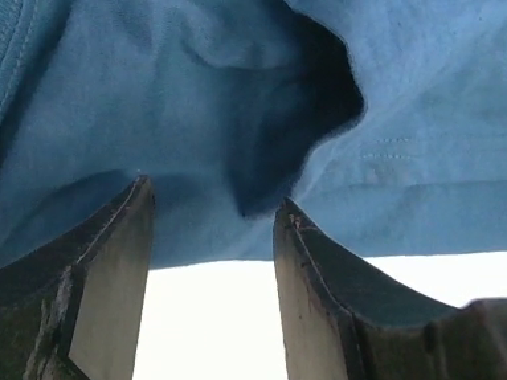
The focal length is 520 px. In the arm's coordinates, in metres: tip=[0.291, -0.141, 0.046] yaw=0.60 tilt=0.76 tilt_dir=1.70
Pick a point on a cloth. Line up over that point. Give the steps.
Cloth: pixel (364, 19)
Where the gripper would land: (186, 192)
Offset right in the image ≈ 0.036 m
Offset up in the image ≈ 0.053 m
Image right, in the arm's axes = (cos(yaw), sin(yaw)) = (cos(0.60), sin(0.60)) = (0.825, 0.565)
Image up, in the arm's axes = (-sin(yaw), cos(yaw)) = (-0.565, 0.825)
Move = offset right * image right + offset up * image up = 0.036 * (0.825, 0.565) + 0.053 * (-0.565, 0.825) = (0.000, 0.064) m
Goal = tip + move = (0.291, -0.141) + (0.000, 0.064) = (0.291, -0.077) m
Distance to move = sqrt(0.000^2 + 0.064^2) = 0.064 m
Lined up already (within 0.02 m)? 0.064 >= 0.02, so no
